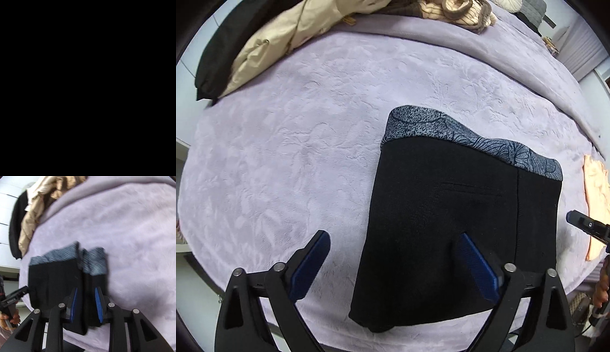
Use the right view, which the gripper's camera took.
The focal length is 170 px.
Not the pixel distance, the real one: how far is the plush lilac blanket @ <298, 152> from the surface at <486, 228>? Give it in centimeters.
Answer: 25.8 cm
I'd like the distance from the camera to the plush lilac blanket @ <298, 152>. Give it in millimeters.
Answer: 210 mm
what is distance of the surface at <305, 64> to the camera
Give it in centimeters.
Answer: 22.7 cm
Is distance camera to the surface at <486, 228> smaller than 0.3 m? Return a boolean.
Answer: true
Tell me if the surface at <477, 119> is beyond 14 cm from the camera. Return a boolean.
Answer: true
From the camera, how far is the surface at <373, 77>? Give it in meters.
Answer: 0.238 m
